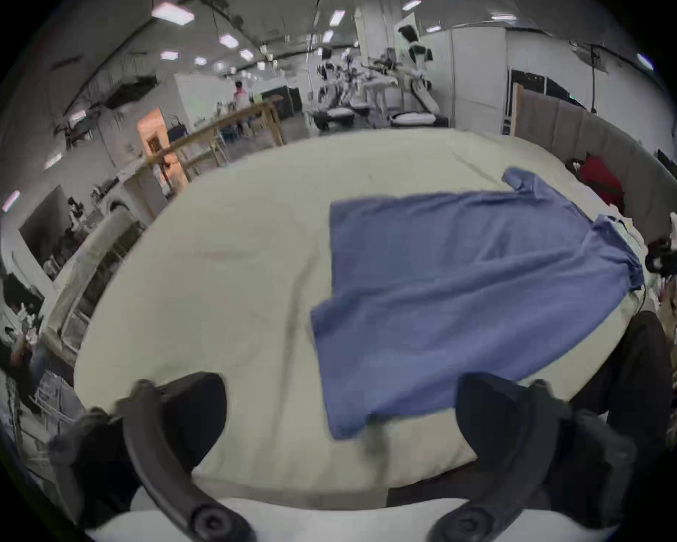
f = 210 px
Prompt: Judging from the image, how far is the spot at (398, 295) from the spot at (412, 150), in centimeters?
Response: 59.2cm.

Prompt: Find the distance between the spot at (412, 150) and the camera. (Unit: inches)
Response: 22.9in.

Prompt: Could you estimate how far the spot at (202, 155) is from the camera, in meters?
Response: 2.092m.

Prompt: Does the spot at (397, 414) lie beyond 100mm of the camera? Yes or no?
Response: Yes.

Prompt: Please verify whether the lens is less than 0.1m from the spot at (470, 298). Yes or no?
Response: No.

